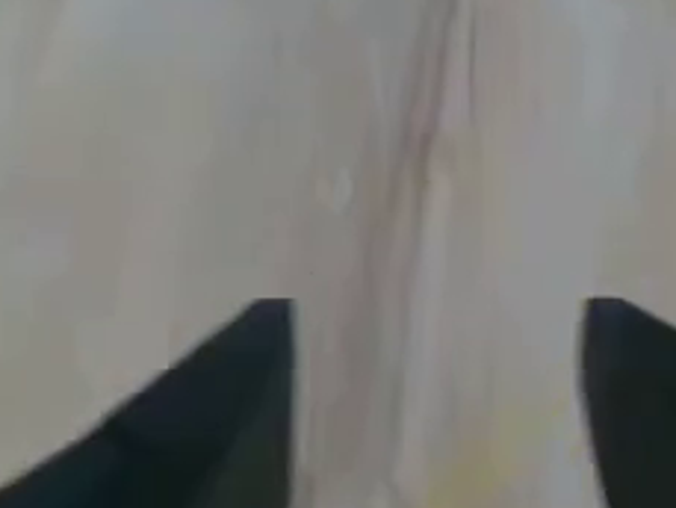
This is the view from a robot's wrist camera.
[request] the camera and the point at 60,87 less than 40 cm apart? Yes or no?
[reply] yes
[request] Quick one: depth of the point at 361,338, in centimetres?
[reply] ~25.3 cm
[request] From where this photo was taken, how far away is the point at 518,249, in centimetres?
[reply] ~26.7 cm
